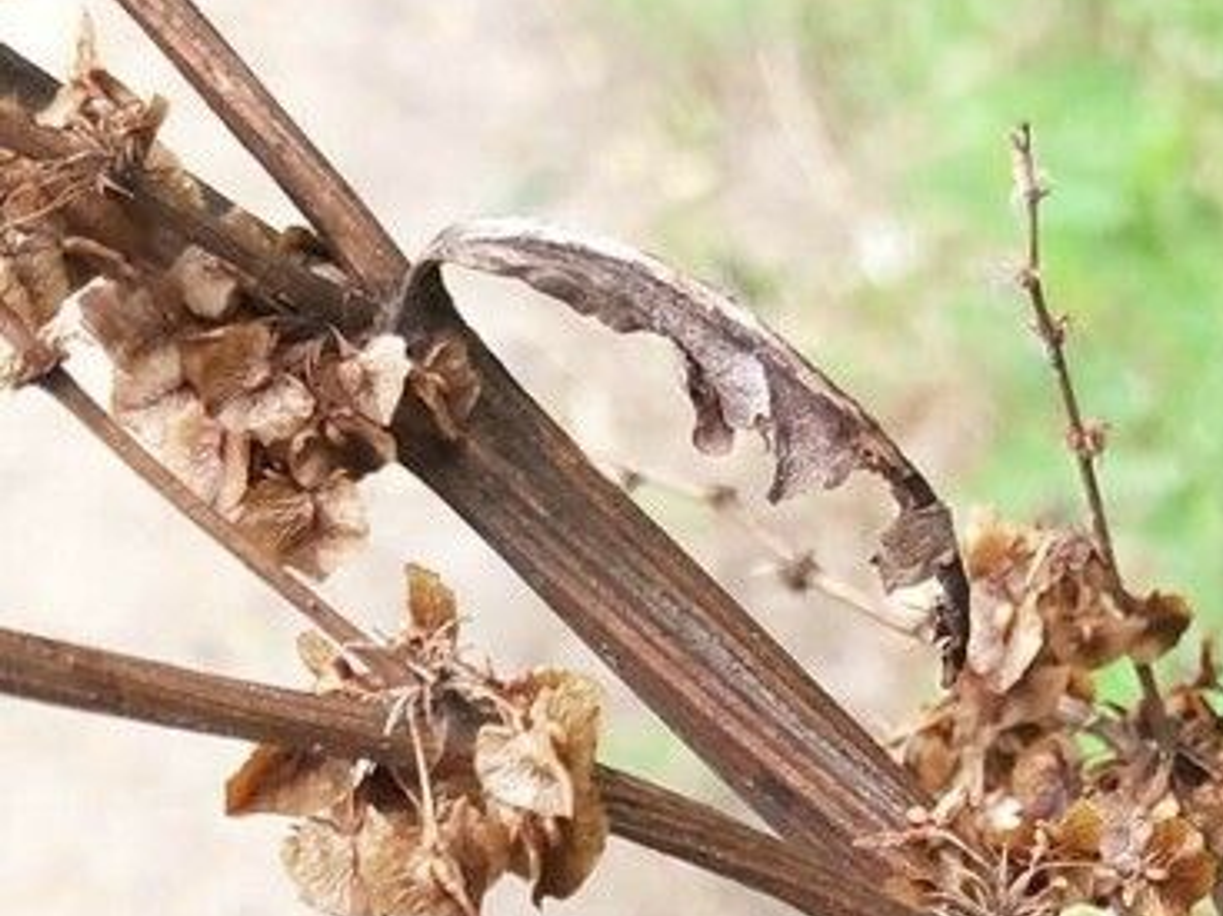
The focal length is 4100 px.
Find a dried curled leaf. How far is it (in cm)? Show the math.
Location: (734, 388)
Opposite edges: (454, 228), (968, 594)
Span in the image = sqrt((968 - 454)**2 + (594 - 228)**2) = 631 px
Physical span ~ 2.2 cm
Depth = focal length * physical span / span in the image = 4100 * 2.2 / 631 = 14.3 cm
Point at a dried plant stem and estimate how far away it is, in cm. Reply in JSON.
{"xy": [1108, 551], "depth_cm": 16.0}
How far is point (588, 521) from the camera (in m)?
0.14
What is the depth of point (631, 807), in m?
0.14
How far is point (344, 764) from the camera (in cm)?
14.0
